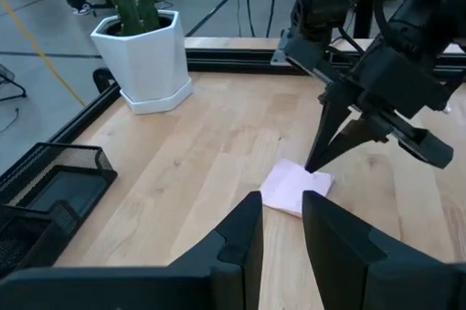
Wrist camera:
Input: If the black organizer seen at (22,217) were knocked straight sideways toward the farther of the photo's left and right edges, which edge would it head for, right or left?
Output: Right
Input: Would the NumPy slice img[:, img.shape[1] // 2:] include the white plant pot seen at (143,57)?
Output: No
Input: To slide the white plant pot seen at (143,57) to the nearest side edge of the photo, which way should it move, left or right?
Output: Left
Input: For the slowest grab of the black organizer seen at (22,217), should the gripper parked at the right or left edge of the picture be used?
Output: Right
